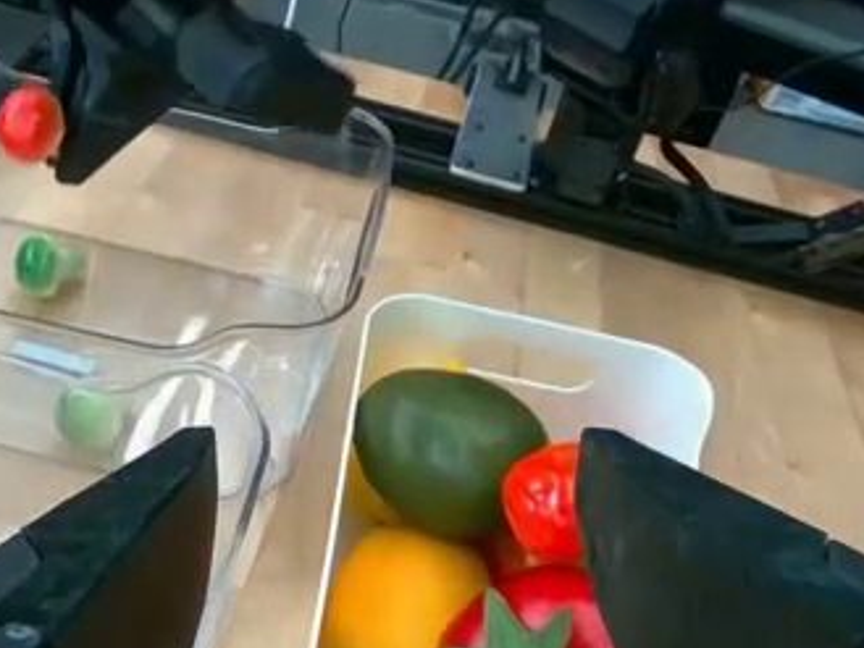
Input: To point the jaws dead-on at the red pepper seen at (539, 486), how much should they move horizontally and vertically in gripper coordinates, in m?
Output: Right by 0.048 m, down by 0.069 m
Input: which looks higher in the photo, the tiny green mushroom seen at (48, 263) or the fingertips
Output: The tiny green mushroom seen at (48, 263)
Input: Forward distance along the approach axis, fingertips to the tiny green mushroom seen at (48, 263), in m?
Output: 0.297 m
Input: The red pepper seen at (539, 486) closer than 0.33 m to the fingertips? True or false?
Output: True
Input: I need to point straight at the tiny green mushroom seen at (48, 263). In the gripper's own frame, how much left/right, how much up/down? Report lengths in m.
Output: Left by 0.146 m, down by 0.062 m
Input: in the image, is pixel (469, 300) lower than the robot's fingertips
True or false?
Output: False
